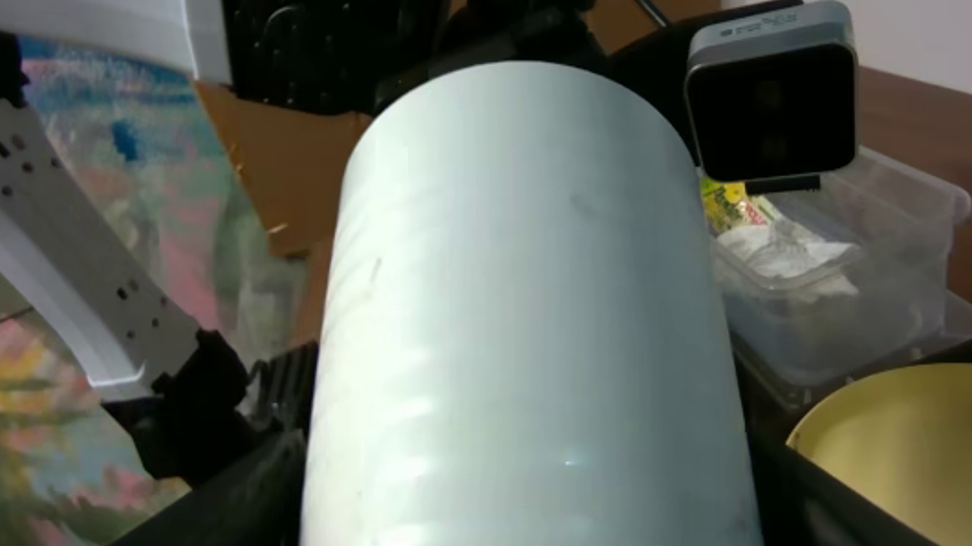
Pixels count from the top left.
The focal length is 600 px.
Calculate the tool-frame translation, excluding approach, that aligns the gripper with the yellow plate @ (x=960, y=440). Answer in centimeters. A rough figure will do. Right: 25 centimeters, down: 15 centimeters.
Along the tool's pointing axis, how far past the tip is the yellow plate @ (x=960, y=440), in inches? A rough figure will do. Approx. 7 inches.
